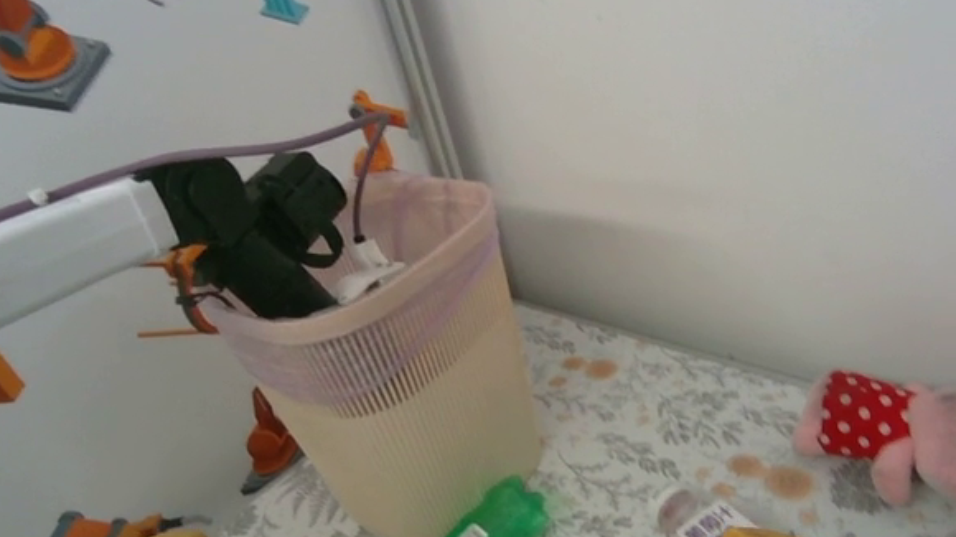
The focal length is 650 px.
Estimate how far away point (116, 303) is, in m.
0.71
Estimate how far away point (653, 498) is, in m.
0.62
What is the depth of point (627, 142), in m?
0.74
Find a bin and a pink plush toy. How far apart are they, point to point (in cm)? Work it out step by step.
Bin: pixel (411, 410), depth ≈ 53.6 cm
Pink plush toy: pixel (897, 427), depth ≈ 54.2 cm
Difference in the image plane ≈ 40.9 cm
Depth difference = 54.2 - 53.6 = 0.6 cm
Distance = √(difference in the image plane² + depth difference²) = √(40.9² + 0.6²) = 40.9 cm
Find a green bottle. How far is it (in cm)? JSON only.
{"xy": [485, 534], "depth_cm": 57.1}
